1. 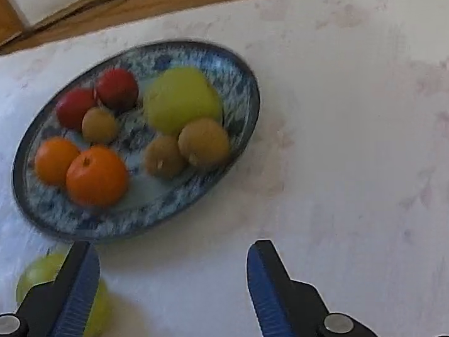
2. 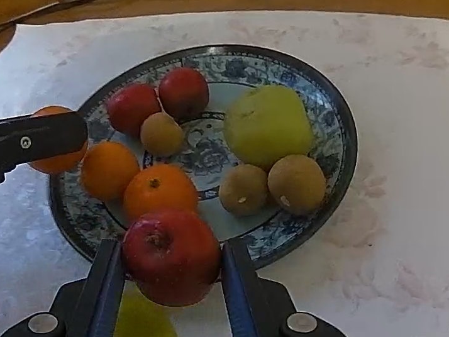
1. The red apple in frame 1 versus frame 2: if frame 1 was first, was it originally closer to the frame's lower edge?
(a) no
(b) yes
a
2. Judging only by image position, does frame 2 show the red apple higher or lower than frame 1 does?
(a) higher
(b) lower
b
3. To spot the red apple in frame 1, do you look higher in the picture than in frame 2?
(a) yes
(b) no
a
